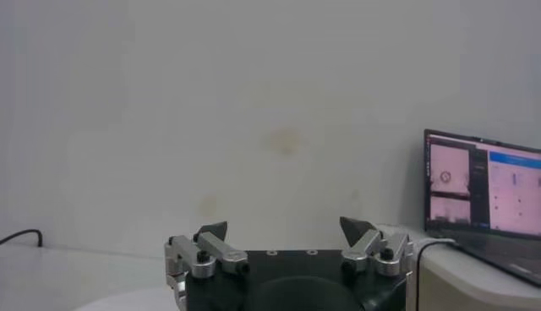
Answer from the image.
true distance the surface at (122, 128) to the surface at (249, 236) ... 393 millimetres
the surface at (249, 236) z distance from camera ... 682 millimetres
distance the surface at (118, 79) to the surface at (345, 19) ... 564 millimetres
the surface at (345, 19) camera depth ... 691 millimetres
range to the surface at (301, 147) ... 689 millimetres
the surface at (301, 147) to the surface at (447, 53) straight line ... 465 millimetres
